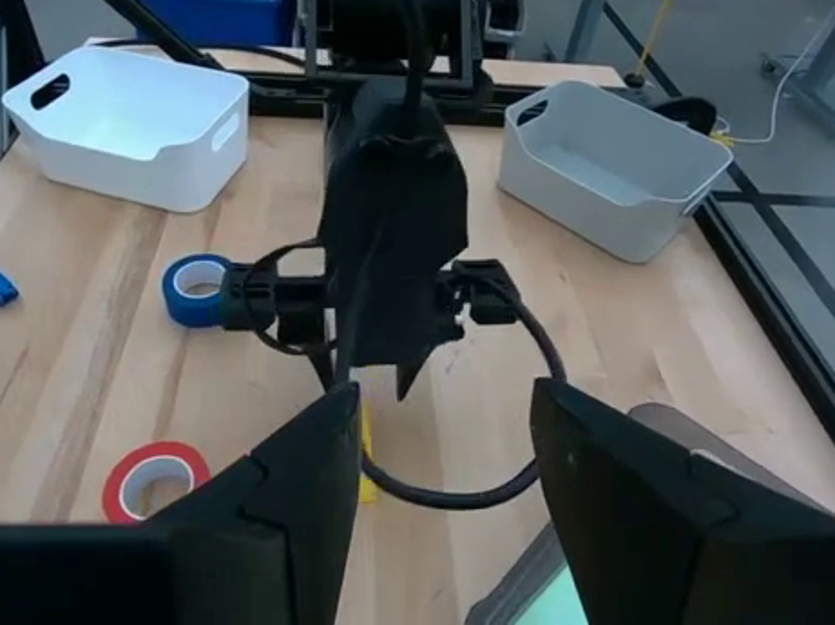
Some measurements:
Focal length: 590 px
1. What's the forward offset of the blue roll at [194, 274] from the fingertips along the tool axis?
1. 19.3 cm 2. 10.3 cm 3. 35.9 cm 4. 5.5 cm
3. 35.9 cm
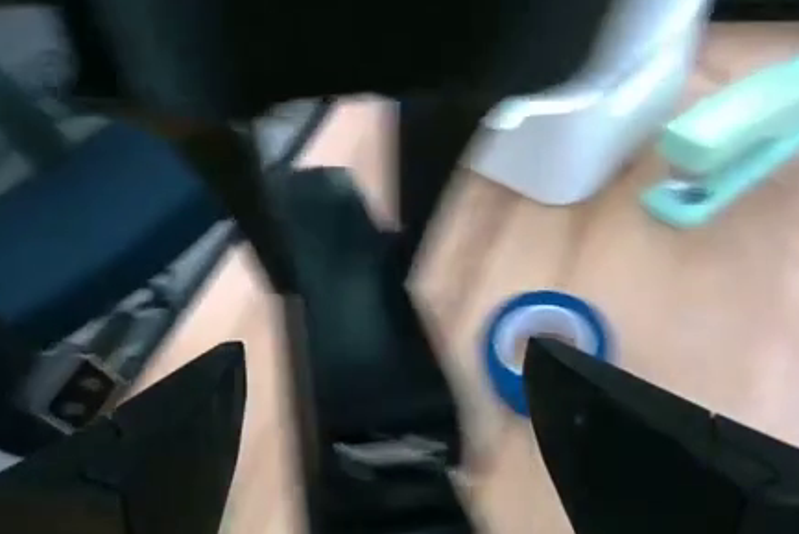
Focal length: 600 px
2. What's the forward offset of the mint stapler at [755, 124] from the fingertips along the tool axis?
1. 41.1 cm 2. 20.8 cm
2. 20.8 cm
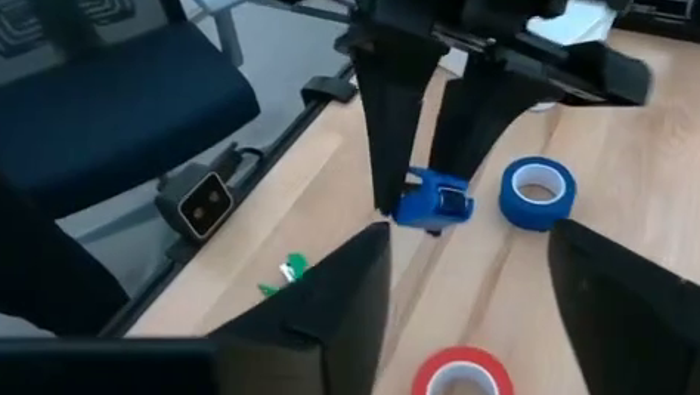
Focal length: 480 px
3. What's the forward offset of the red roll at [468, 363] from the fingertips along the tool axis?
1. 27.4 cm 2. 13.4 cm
2. 13.4 cm
